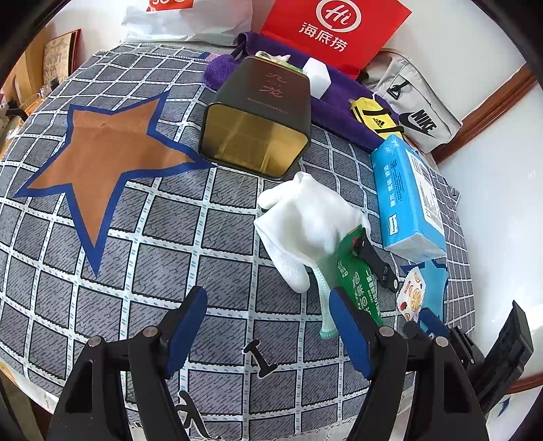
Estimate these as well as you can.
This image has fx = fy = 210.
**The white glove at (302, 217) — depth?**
15.4 cm.

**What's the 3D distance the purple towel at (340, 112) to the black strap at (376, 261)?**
18.9 cm.

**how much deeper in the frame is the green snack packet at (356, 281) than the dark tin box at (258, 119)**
3.4 cm.

